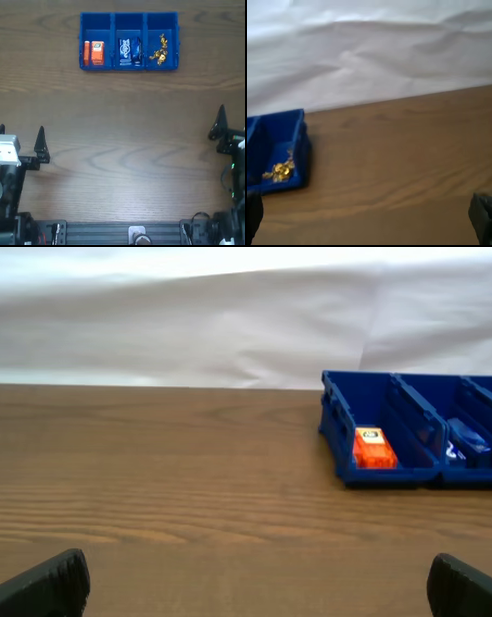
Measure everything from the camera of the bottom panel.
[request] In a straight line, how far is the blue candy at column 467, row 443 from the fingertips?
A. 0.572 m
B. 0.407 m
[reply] B.
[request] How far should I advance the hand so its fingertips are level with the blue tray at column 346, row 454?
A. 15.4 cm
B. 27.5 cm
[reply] B.
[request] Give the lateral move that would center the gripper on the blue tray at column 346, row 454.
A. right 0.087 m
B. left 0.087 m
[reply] A.
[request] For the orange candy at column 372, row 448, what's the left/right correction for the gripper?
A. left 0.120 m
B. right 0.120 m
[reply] B.
